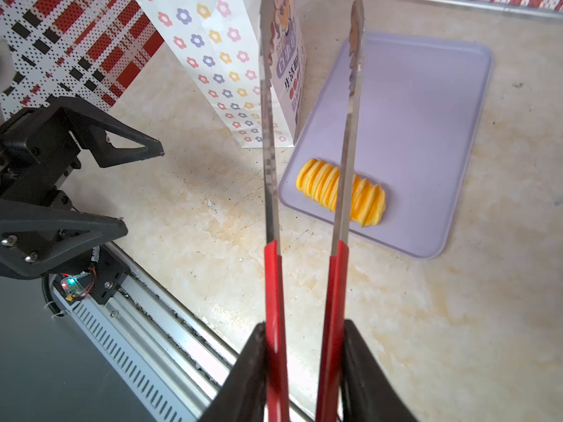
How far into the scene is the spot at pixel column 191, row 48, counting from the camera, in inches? 11.1
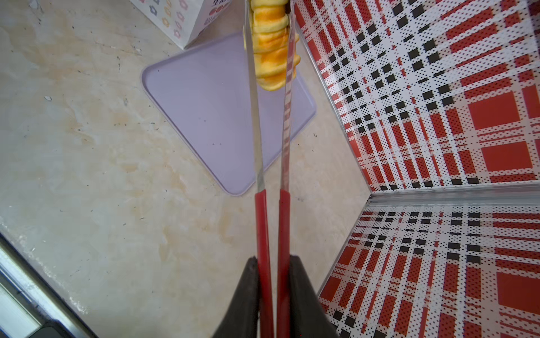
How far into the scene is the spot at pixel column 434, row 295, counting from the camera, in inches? 15.8
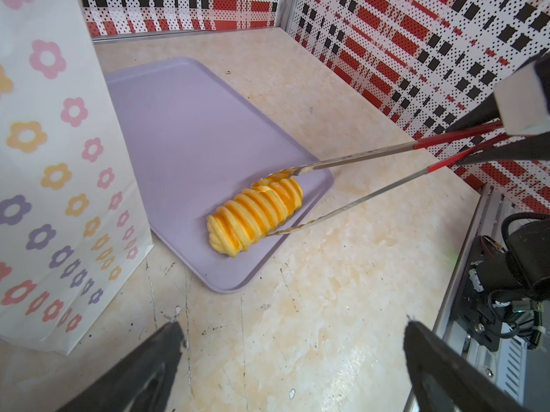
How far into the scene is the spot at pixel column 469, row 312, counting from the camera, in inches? 12.7
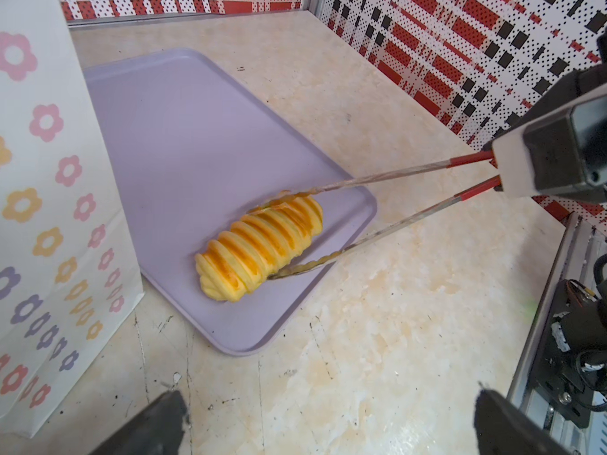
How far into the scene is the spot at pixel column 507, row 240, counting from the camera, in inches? 17.8
